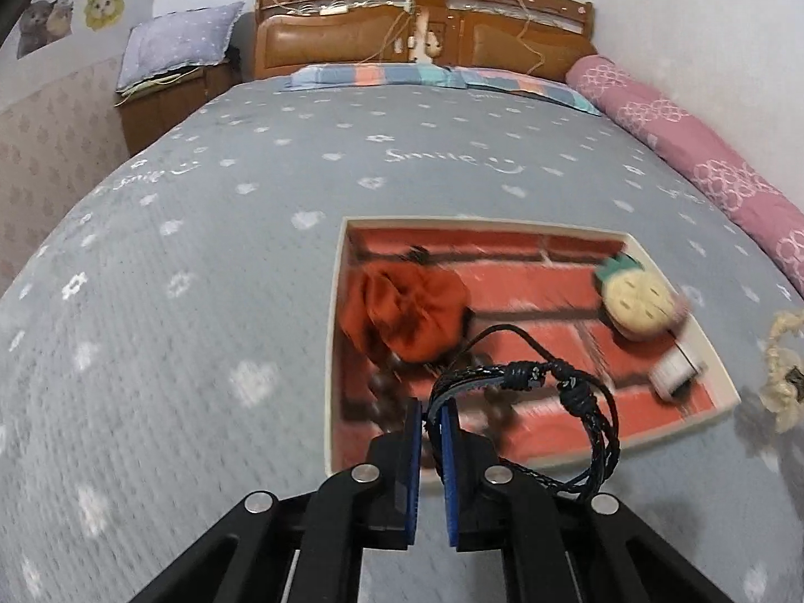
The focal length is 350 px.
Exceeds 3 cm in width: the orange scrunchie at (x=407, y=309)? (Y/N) Y
